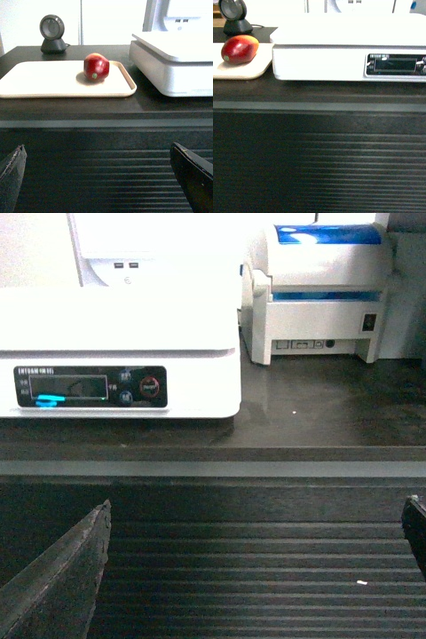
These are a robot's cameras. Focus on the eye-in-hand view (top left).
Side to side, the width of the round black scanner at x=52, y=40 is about 8.4 cm.
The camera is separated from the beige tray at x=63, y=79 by 44.5 cm.
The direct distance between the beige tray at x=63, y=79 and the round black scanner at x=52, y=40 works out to 30.9 cm.
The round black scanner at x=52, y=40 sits 67.8 cm from the camera.
